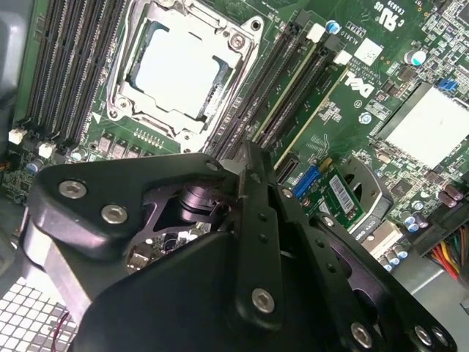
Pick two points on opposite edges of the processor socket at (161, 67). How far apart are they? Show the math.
Physical size ≈ 7.6 cm
Opposite edges: (118, 56), (238, 88)
Apparent size = √((238 - 118)² + (88 - 56)²) = 124 px
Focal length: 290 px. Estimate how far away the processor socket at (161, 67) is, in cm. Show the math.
Distance from the camera = focal length × physical size / apparent size = 290 × 7.6 / 124 = 17.8 cm
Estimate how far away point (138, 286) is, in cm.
6.2
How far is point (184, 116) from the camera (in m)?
0.192
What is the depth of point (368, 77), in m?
0.181
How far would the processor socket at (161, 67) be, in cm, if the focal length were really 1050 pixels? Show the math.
Distance from the camera = focal length × physical size / apparent size = 1050 × 7.6 / 124 = 64.4 cm
